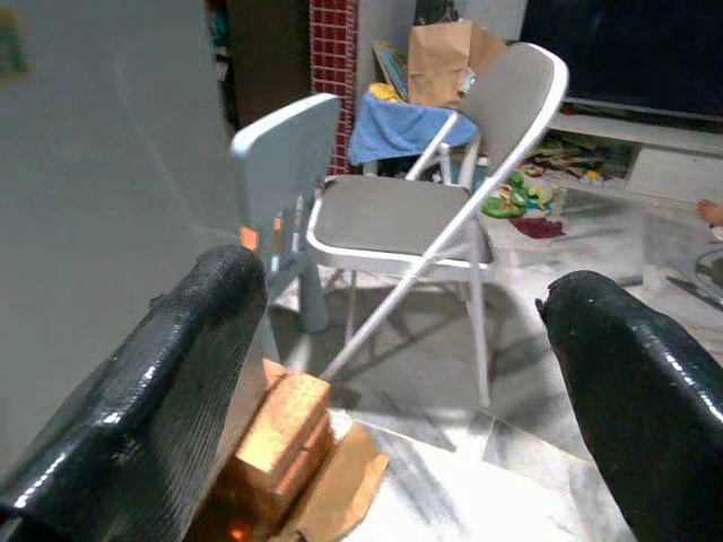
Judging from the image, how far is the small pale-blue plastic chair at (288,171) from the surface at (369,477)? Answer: 60.8 cm.
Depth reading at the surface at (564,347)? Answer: 9.7 cm.
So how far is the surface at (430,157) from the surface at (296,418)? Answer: 68.6 cm.
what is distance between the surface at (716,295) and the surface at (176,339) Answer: 174.1 cm.
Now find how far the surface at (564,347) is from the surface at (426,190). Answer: 100.3 cm.
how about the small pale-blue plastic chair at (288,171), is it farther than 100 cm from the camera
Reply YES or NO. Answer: NO.
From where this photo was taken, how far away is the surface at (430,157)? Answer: 111.7 cm.
